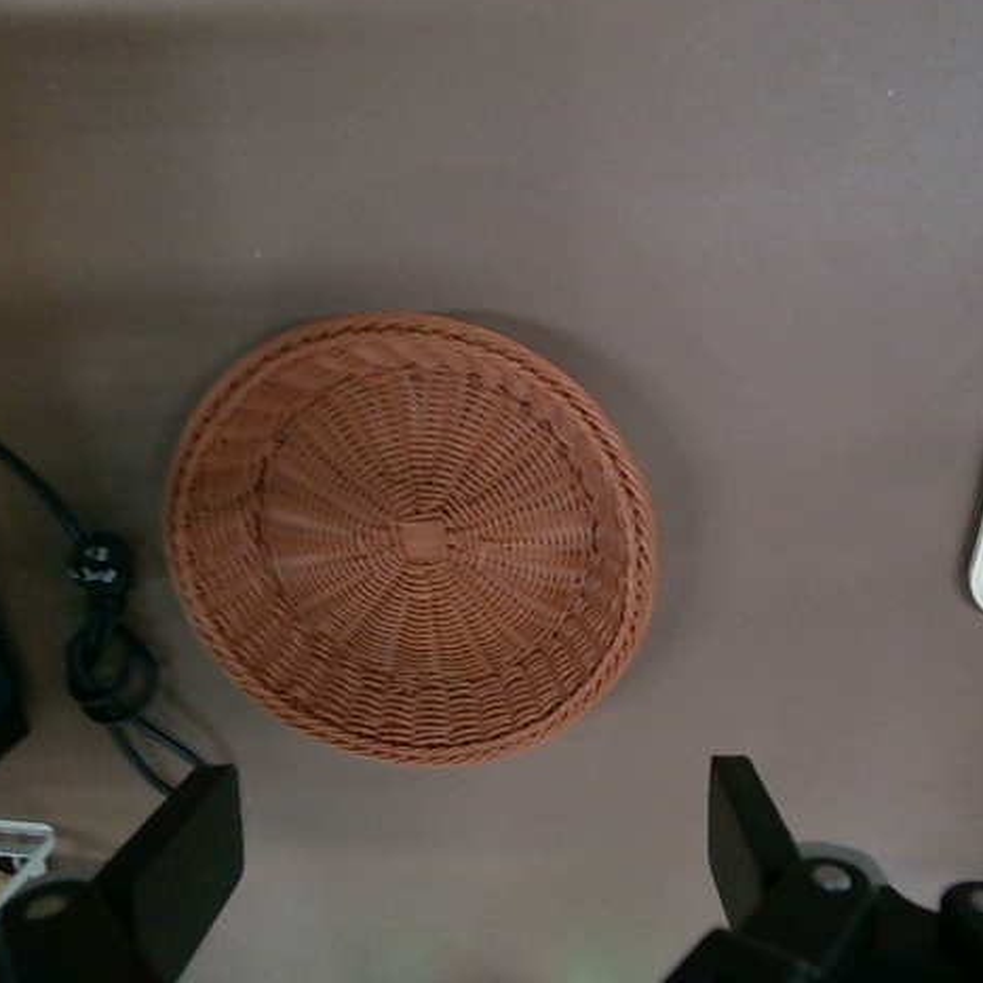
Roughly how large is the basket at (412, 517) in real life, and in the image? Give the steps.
Real size ≈ 29.0 cm
Edge pixels: (167, 540), (654, 540)
Size in pixels = 654 - 167 = 487 px
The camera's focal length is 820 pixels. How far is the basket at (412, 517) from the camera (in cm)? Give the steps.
Depth = focal length × real size / size in pixels = 820 × 29.0 / 487 = 48.8 cm
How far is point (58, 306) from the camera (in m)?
0.49
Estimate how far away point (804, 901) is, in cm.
10.0
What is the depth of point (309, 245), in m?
0.48
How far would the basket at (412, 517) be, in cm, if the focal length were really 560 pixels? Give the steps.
Depth = focal length × real size / size in pixels = 560 × 29.0 / 487 = 33.3 cm
